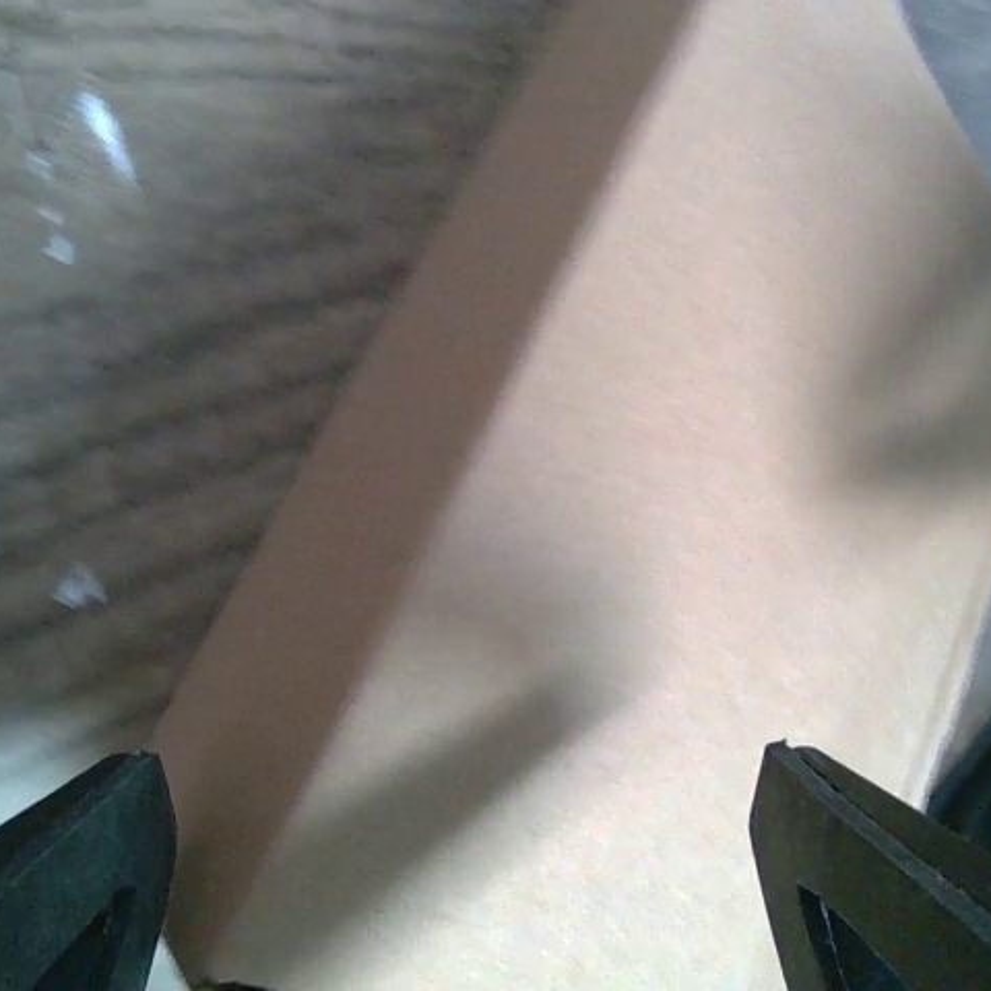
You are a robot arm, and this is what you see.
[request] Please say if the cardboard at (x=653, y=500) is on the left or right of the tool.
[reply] right
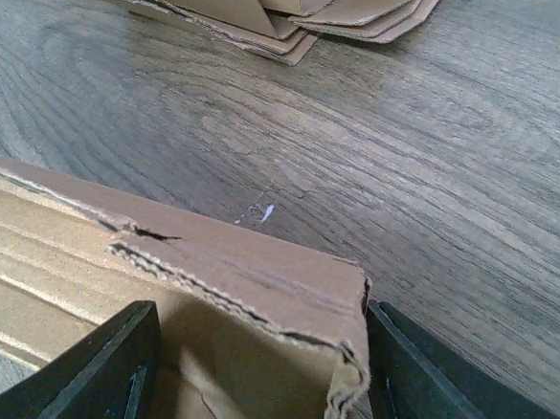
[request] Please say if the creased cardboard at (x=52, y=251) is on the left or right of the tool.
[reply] left
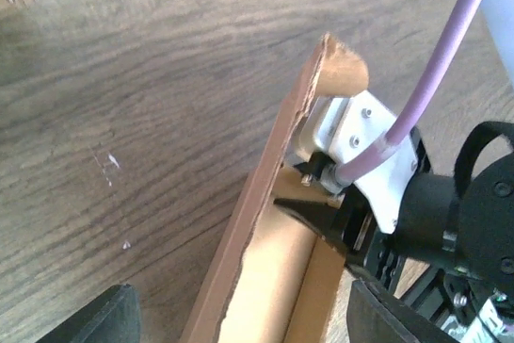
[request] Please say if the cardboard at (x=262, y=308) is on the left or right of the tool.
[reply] right
